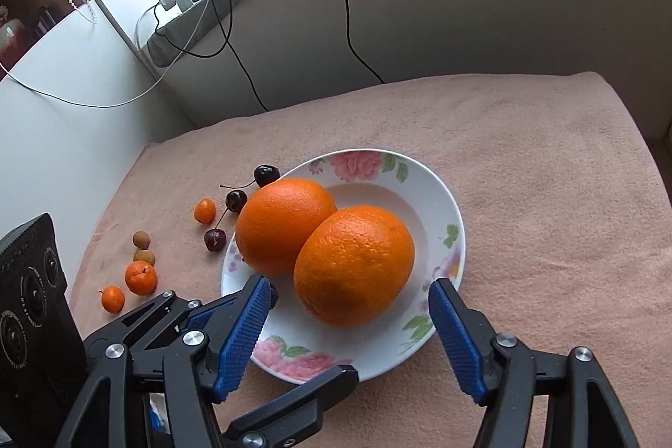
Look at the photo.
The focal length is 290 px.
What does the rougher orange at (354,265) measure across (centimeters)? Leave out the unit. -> 6.7
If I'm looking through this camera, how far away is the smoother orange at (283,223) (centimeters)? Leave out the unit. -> 17.9
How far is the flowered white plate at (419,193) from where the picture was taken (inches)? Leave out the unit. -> 7.8
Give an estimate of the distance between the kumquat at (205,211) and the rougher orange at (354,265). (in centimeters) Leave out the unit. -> 23.2
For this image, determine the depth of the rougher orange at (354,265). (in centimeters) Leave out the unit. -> 13.1
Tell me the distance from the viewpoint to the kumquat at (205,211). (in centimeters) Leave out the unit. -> 29.6
